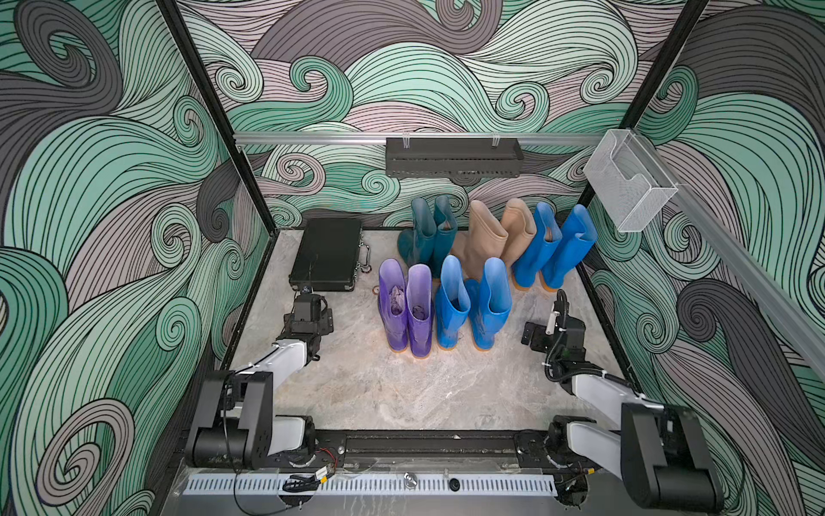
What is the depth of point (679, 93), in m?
0.776
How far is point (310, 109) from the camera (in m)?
0.931
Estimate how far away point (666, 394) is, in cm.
81.7
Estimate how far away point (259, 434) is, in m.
0.428
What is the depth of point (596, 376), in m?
0.590
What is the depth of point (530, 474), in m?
0.720
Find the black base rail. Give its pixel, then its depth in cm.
(332, 446), 75.0 cm
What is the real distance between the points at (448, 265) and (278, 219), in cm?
77.8
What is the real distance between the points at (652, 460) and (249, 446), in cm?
53.3
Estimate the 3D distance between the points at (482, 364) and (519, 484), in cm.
27.9
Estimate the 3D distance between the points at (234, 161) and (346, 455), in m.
0.922
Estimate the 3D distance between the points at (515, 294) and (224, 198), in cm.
98.0
